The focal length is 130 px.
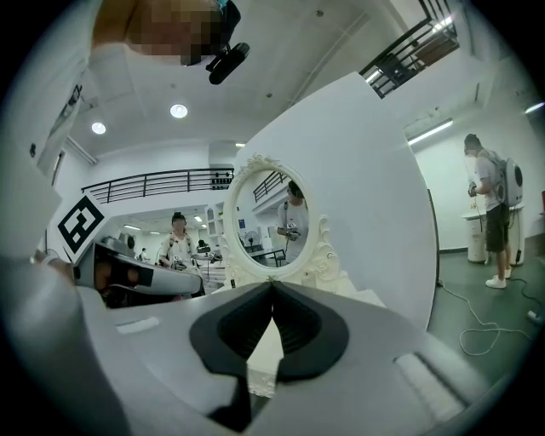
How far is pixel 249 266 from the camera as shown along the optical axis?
0.696m

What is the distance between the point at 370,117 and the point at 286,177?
62.1 cm

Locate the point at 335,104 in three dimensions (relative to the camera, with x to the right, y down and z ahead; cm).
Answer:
(44.9, -79.7, 67.4)

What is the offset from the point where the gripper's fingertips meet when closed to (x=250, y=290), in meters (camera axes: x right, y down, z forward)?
(-0.009, 0.003, -0.017)

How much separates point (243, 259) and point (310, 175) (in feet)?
2.475

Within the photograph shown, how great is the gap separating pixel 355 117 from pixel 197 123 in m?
5.149

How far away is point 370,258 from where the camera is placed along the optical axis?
0.575 metres

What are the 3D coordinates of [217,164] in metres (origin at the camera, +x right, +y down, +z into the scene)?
(-2.118, -2.053, 4.575)

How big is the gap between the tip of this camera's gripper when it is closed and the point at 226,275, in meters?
0.716

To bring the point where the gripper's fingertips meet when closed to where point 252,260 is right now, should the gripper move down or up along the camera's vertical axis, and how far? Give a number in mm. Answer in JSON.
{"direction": "down", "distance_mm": 197}

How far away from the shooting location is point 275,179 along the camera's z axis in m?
0.725

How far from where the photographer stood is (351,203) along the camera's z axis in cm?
67.6

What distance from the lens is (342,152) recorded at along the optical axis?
69.6 cm

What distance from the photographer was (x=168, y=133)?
3.340m

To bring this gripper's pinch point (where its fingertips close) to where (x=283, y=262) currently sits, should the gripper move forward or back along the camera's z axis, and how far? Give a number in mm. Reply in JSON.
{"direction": "forward", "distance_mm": 576}

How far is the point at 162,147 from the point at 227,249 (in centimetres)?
552.7

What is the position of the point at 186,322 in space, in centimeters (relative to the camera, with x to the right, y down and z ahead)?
(-3.9, 4.8, 4.2)

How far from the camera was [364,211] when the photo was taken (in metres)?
0.617

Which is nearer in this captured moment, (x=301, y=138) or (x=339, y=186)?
(x=339, y=186)

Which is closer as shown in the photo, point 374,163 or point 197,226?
point 374,163

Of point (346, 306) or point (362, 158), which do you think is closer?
point (346, 306)

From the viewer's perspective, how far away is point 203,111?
333.4 centimetres

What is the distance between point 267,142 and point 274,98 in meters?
3.824

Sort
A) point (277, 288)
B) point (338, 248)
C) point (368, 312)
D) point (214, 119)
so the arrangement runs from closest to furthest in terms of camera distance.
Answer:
1. point (368, 312)
2. point (277, 288)
3. point (338, 248)
4. point (214, 119)

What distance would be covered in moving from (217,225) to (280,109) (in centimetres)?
487.9

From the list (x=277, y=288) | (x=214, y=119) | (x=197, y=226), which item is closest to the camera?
(x=277, y=288)

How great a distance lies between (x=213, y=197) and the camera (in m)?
3.912
